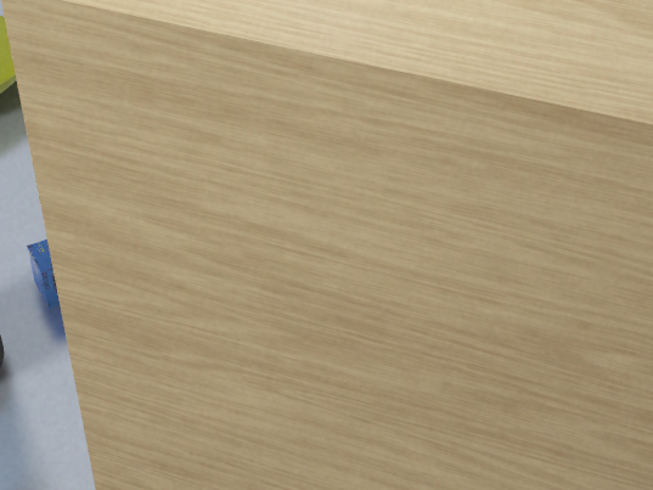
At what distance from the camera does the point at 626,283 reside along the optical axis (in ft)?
1.00

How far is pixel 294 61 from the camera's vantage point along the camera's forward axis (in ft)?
0.94

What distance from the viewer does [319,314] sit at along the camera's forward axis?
0.36 m

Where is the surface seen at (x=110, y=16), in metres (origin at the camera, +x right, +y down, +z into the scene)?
(-0.067, -0.071, 0.296)

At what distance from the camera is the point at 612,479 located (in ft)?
1.21

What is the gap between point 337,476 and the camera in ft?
1.38

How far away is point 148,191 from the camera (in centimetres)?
34.1

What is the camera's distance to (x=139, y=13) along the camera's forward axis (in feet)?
0.96

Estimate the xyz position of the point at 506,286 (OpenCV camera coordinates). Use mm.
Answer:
(59, 14, 320)

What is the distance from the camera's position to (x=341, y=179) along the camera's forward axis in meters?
0.31

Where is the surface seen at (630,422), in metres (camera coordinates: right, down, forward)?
(0.108, 0.063, 0.344)

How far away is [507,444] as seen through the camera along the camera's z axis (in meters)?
0.37
